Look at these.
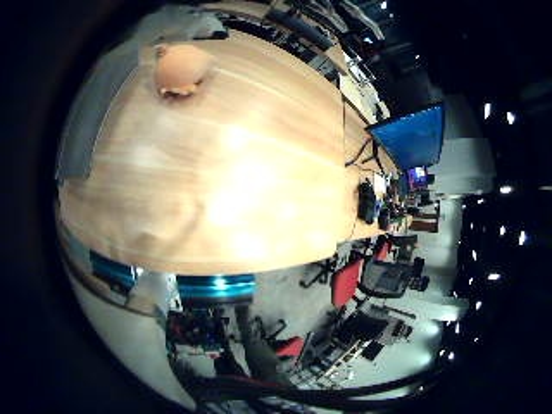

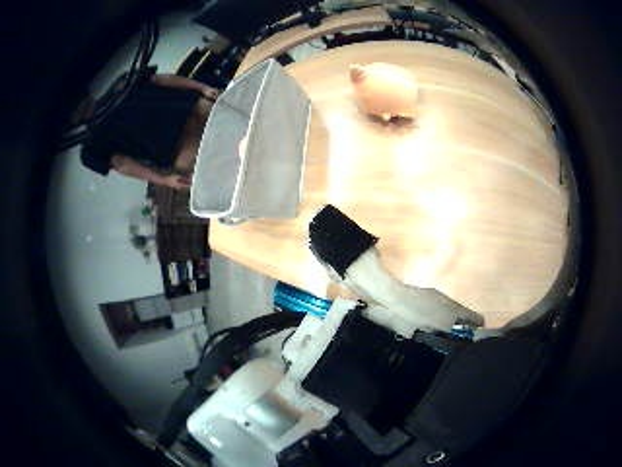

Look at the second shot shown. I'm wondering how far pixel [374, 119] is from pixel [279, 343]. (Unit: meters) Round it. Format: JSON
{"value_m": 2.02}
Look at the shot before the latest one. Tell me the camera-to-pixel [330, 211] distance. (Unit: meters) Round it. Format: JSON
{"value_m": 0.42}
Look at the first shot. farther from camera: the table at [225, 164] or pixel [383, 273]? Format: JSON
{"value": "pixel [383, 273]"}
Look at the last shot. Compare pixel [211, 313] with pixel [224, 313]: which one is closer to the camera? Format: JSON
{"value": "pixel [224, 313]"}
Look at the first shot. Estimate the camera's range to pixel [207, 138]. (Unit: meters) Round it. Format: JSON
{"value_m": 0.23}
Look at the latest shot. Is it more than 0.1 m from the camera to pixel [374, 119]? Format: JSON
{"value": true}
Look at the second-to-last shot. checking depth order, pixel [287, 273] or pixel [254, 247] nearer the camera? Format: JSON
{"value": "pixel [254, 247]"}
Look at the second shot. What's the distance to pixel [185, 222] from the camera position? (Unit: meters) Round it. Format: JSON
{"value_m": 1.78}
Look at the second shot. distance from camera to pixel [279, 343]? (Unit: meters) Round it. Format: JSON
{"value_m": 1.42}
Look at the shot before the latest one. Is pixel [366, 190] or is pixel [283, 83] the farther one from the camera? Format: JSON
{"value": "pixel [366, 190]"}
